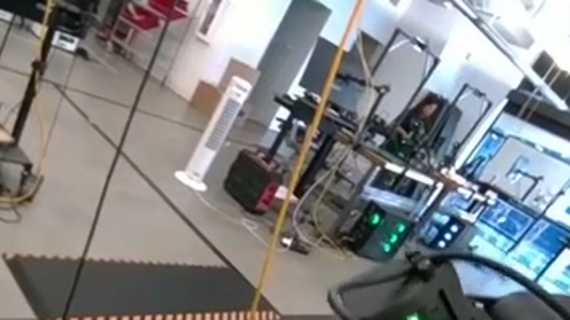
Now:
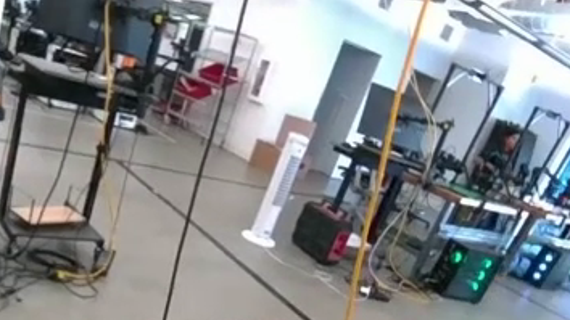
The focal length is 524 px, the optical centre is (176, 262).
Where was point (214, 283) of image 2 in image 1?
[142, 221]
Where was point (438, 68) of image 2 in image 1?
[383, 31]
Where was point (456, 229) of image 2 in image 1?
[378, 192]
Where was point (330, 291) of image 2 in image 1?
[254, 240]
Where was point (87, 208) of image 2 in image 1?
[17, 128]
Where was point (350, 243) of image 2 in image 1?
[278, 195]
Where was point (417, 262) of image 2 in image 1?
[338, 220]
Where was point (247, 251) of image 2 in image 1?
[178, 192]
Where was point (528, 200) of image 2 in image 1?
[445, 172]
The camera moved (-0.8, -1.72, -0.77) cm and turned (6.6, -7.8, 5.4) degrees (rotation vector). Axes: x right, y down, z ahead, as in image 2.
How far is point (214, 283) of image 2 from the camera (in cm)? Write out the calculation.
Match in image 1: (142, 221)
Lens distortion: small
Without the rotation = (142, 221) rotated by (-6.6, 7.8, -5.4) degrees = (213, 281)
Shift in y = 281 - 283 = -2 px, too small to triangulate
Estimated depth ≈ 310.0 cm
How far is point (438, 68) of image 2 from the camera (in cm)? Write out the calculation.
Match in image 1: (383, 31)
Lens distortion: small
Without the rotation = (383, 31) rotated by (-6.6, 7.8, -5.4) degrees = (438, 66)
Shift in y = 66 - 68 = -2 px, too small to triangulate
Estimated depth ≈ 527.0 cm
